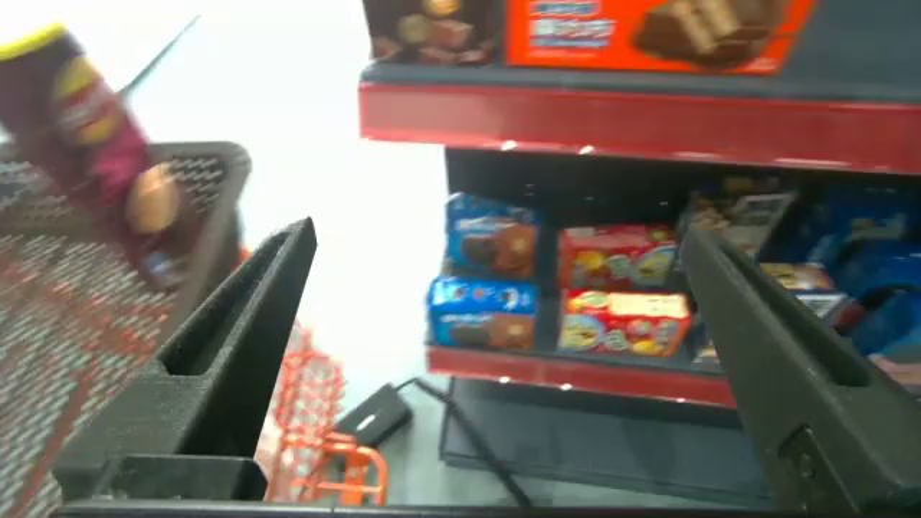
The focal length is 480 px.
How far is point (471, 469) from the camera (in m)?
0.973
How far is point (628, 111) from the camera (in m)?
0.301
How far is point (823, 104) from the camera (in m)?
0.291
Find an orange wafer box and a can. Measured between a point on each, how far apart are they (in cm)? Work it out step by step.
Orange wafer box: at (727, 36), depth ≈ 28.4 cm
Can: at (65, 117), depth ≈ 26.8 cm
Offset in the image plane ≈ 38.7 cm
Depth offset = 28.4 − 26.8 = 1.6 cm
Total distance = √(offset in the image plane² + depth offset²) = √(38.7² + 1.6²) = 38.7 cm
